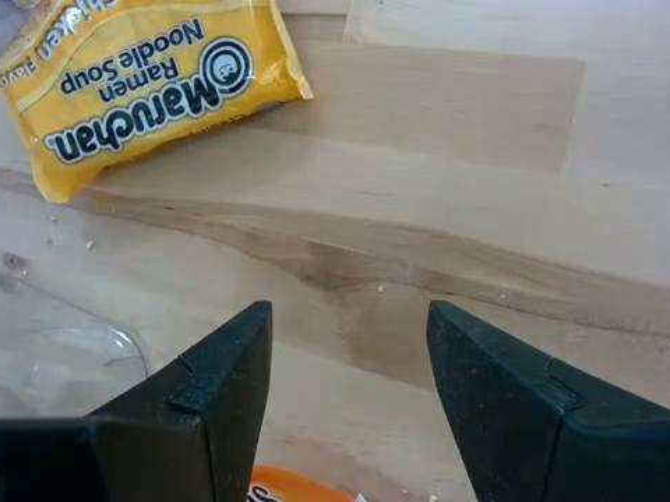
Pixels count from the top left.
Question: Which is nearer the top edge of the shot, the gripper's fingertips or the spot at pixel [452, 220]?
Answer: The spot at pixel [452, 220]

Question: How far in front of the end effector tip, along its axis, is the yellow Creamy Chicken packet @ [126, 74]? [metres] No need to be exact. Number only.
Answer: 0.11

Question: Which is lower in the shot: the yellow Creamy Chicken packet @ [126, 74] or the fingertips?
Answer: The fingertips

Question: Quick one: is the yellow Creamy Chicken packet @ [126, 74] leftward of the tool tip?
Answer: Yes

